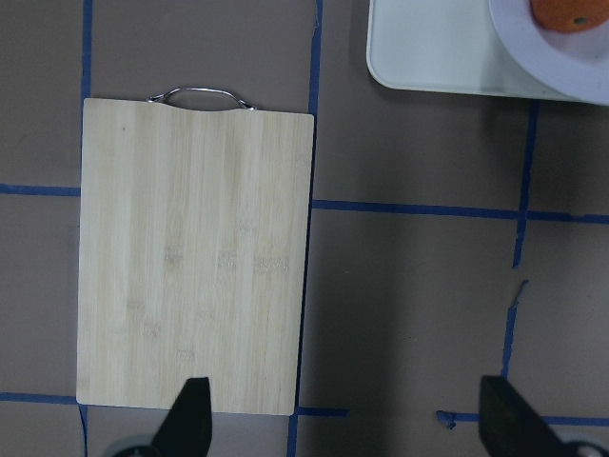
- The orange — how far ahead of the fingertips along the approach axis? Roughly is fine.
- About 11 inches.
- Gripper needs to go left or right to reach the plate at pixel (569, 62)?
- Right.
- Please estimate how far the plate at pixel (569, 62) lies ahead of the gripper tips along its pointing axis. Roughly is fine.
- About 11 inches.
